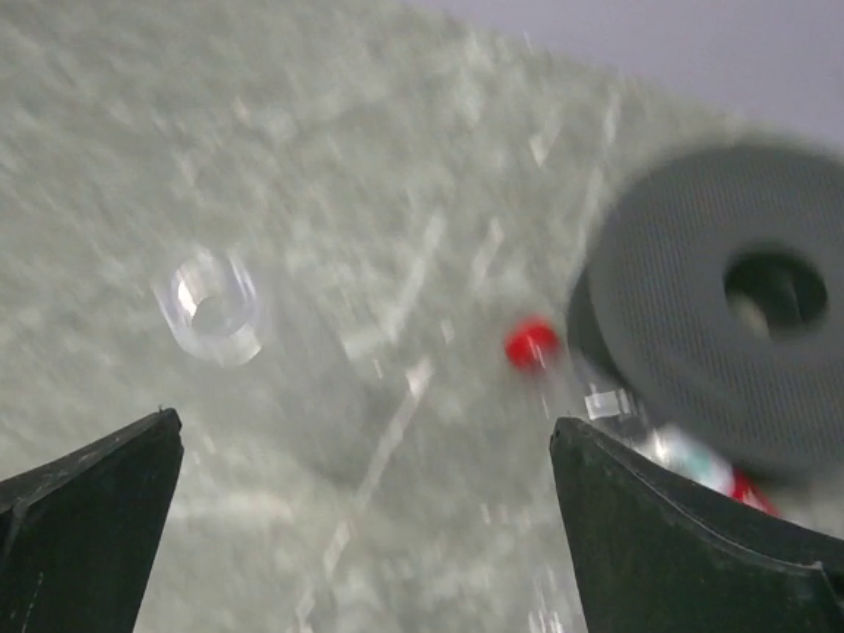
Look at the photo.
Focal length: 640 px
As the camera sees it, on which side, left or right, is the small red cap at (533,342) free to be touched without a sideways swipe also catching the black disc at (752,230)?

Left.

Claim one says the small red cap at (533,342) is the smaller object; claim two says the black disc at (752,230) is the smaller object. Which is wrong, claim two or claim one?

Claim two.

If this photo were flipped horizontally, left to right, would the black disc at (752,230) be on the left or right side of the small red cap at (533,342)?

Left.

